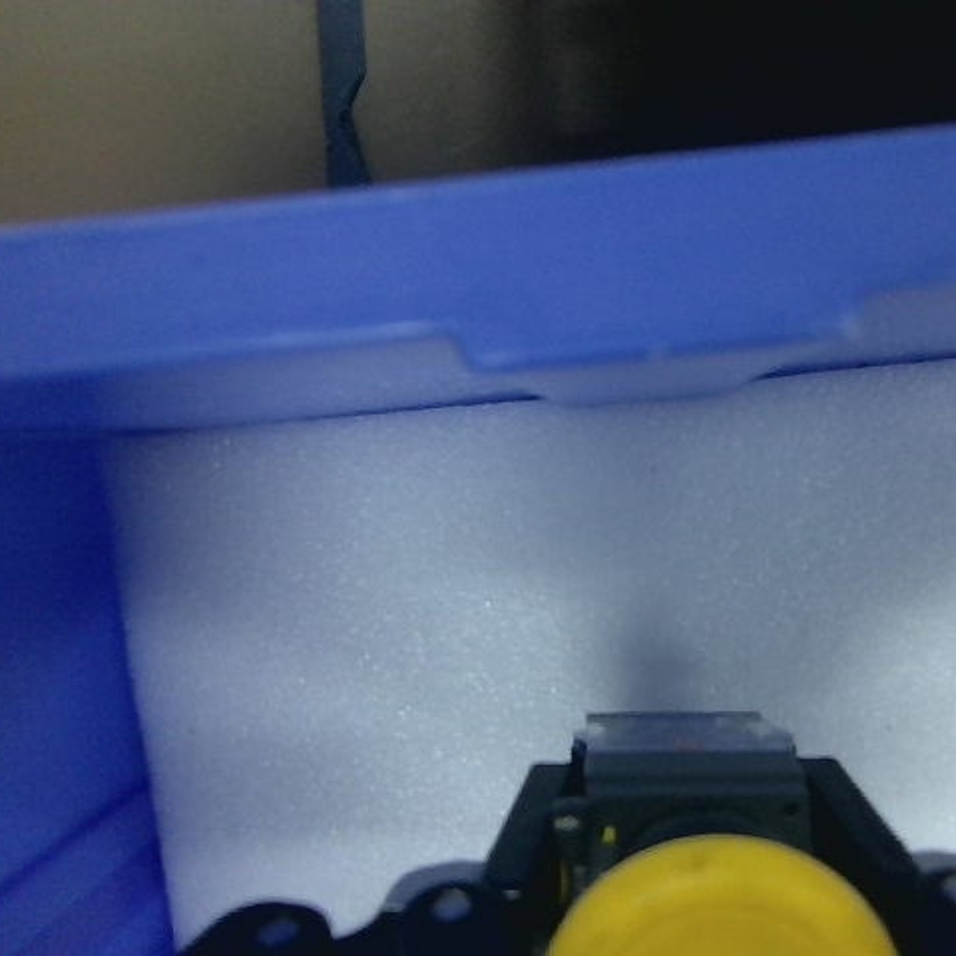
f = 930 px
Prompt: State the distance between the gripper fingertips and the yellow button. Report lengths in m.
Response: 0.049 m

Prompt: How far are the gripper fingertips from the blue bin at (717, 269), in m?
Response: 0.118 m

